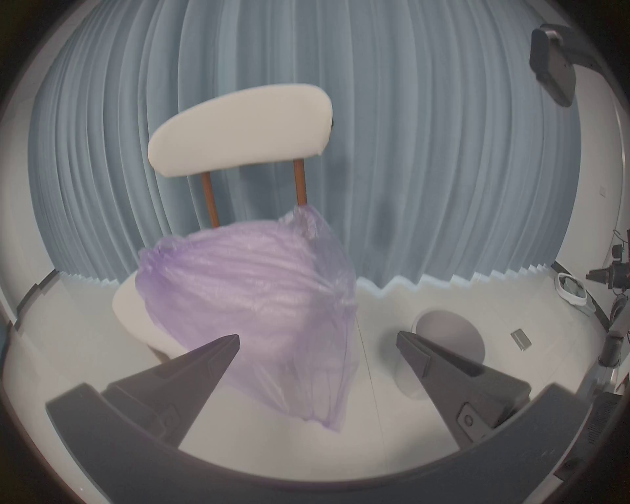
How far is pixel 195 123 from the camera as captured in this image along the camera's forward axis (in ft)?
1.00

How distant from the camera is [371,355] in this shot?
1.786 feet

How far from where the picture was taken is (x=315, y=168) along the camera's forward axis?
54.7 centimetres

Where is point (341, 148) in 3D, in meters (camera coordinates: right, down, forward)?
(0.085, -0.340, 0.500)

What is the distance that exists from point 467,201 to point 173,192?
48.89 inches

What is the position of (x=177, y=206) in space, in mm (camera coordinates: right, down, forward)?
(-556, -185, 555)

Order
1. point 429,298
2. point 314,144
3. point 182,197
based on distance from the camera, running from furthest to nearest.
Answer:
1. point 429,298
2. point 182,197
3. point 314,144

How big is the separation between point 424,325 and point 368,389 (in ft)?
0.89

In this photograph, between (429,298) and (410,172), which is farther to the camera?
(429,298)

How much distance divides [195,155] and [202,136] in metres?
0.05

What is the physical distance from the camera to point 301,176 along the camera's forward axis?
0.41 m

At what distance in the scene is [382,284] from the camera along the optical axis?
0.77m

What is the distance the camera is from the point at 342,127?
0.47 m

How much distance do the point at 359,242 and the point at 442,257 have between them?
480mm

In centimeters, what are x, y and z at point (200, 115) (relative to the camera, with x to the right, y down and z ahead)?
(-28.7, -34.1, 29.8)

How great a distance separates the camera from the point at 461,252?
2.298 ft

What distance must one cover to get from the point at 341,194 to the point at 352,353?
0.57m

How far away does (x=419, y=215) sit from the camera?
0.67 m

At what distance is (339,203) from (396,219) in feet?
0.76

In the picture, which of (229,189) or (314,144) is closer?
(314,144)

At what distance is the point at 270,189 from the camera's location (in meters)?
0.57

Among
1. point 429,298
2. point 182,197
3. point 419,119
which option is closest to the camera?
point 419,119

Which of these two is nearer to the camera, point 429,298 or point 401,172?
point 401,172
